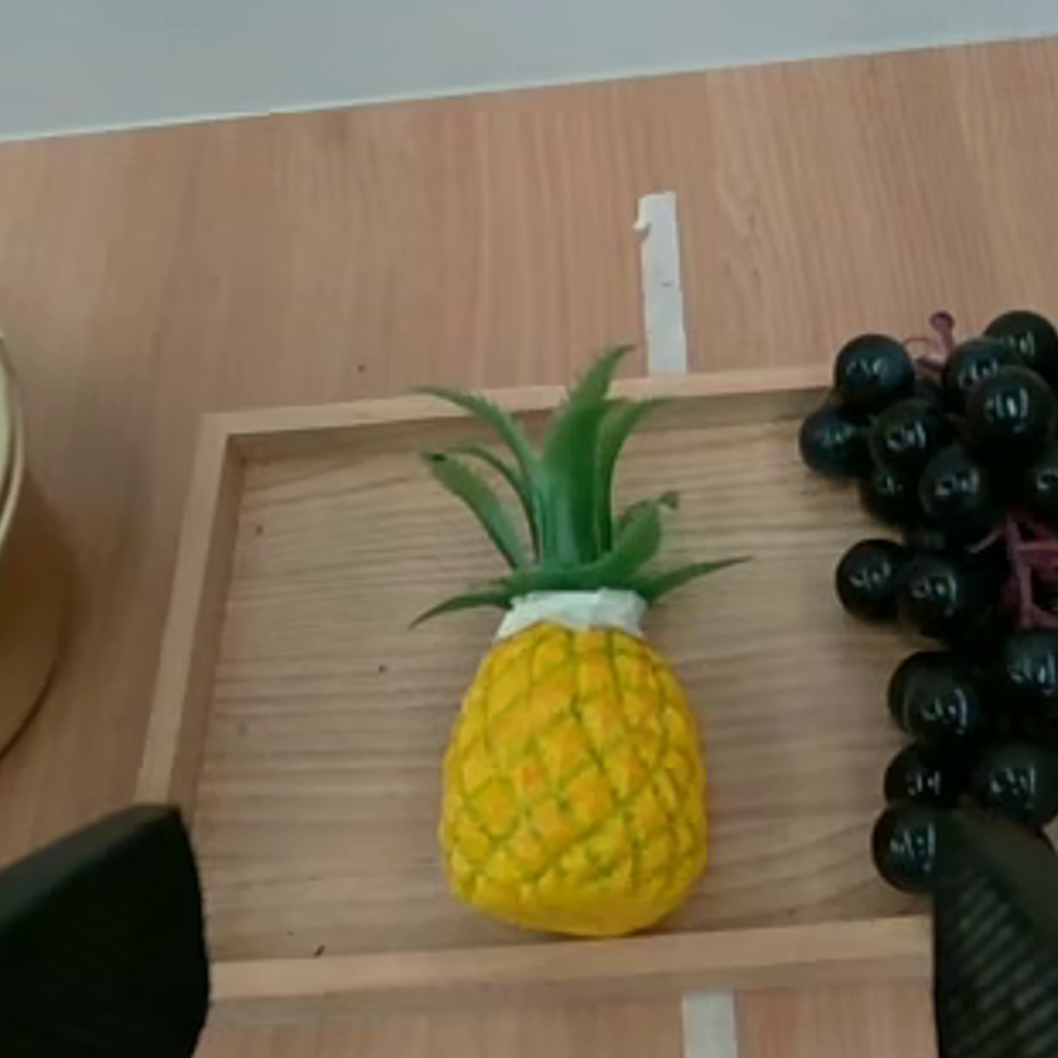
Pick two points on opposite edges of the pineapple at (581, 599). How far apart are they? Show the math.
Physical span ≈ 12.0 cm
Endpoints: (577, 381), (589, 934)
Apparent span = √((589 - 577)² + (934 - 381)²) = 553 px
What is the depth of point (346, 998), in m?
0.29
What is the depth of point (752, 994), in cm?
30.1
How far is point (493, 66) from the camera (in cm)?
45.6
